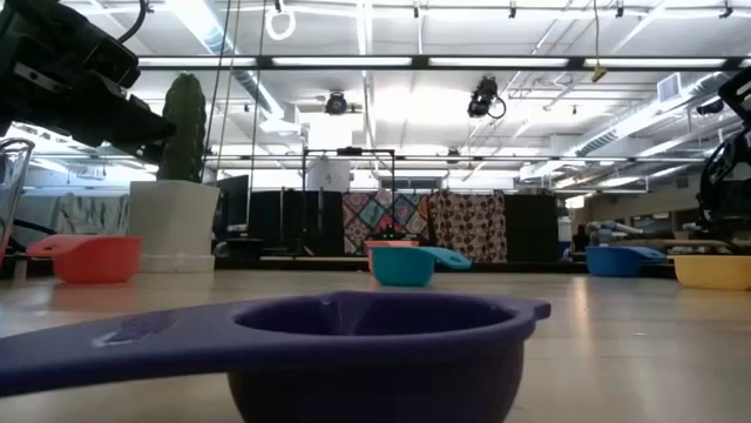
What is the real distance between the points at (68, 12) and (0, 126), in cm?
14.3
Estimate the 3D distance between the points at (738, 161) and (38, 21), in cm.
89.7
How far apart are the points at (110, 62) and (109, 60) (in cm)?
0.3
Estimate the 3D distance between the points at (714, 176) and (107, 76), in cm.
83.1
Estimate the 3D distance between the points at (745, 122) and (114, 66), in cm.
60.6
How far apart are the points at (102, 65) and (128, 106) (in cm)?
7.7
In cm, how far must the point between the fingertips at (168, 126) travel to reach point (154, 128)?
1.4
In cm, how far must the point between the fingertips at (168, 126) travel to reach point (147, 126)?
1.8
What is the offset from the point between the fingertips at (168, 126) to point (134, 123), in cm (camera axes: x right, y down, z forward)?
-2.5, 0.1, -1.3
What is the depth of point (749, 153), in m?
0.54
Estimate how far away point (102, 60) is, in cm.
39.2
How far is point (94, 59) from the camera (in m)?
0.38
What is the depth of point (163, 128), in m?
0.37
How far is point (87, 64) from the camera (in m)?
0.38
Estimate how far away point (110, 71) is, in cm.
40.5
